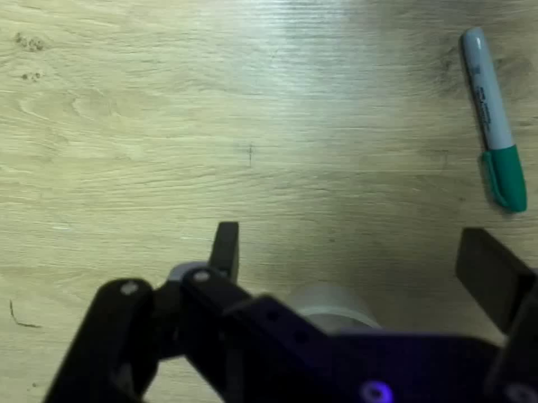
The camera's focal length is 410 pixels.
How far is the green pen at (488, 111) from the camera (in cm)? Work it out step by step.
Real span ≈ 13.4 cm
Endpoints: (467, 30), (515, 211)
Apparent span = √((515 − 467)² + (211 − 30)²) = 187 px
Depth = focal length × real span ÷ apparent span = 410 × 13.4 ÷ 187 = 29.4 cm
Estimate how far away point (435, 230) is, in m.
0.329
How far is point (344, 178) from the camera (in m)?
0.328
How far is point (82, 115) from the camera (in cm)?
34.3
